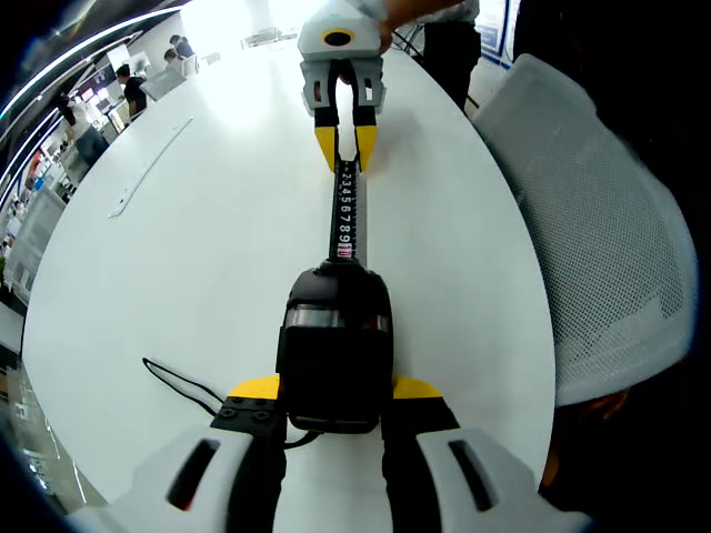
more remote of the case near (333, 344) and the surface at (483, 255) - The surface at (483, 255)
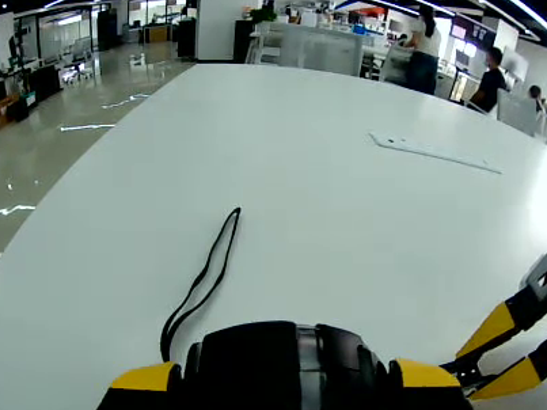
more remote of the surface at (508, 371) and the black rounded tape measure near (281, 384) - The surface at (508, 371)
